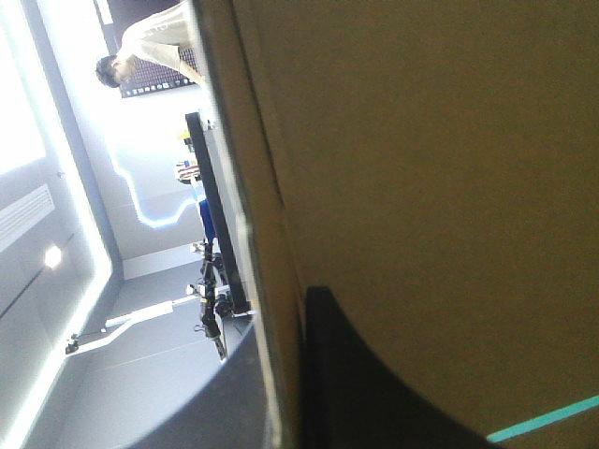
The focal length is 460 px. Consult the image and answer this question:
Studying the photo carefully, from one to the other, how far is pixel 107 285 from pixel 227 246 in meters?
3.250

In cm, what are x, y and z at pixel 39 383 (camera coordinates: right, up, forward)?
(-176.8, -126.3, 323.2)

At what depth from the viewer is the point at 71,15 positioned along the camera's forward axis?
13.946ft

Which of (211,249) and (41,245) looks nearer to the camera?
(211,249)

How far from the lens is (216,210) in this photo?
174.8 cm

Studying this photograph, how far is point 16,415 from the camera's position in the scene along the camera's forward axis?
294.9cm

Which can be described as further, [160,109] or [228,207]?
[160,109]

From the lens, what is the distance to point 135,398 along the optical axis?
3325 mm

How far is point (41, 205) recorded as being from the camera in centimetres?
390.1

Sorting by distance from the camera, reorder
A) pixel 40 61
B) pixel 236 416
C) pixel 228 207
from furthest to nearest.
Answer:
pixel 40 61 → pixel 228 207 → pixel 236 416

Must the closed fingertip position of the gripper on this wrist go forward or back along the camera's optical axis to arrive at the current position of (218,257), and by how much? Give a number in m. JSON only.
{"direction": "forward", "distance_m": 2.058}

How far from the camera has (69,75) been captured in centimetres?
446.2

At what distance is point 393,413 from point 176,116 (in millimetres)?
5443

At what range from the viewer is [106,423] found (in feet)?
10.365

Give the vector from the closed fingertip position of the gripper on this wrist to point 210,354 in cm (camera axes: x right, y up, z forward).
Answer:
(-67.3, -116.6, 352.4)

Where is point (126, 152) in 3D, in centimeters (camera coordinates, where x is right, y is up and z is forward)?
(-184.7, 54.4, 508.4)

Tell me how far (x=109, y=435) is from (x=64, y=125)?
2854 mm

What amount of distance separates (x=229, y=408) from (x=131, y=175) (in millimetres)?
5358

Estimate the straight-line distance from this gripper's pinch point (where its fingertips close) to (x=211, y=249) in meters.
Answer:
2.176

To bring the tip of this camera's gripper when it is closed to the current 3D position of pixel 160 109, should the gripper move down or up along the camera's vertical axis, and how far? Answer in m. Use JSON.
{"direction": "up", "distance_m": 1.056}

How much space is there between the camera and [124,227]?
5092mm

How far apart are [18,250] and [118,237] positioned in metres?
1.643

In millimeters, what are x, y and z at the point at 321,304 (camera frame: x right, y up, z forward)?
(6, -23, 105)

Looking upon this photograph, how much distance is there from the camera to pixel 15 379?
3.030 metres

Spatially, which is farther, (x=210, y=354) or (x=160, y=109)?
(x=160, y=109)

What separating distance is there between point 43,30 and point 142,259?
242.4cm

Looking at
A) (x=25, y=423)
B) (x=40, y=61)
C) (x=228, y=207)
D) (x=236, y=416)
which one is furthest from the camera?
(x=40, y=61)
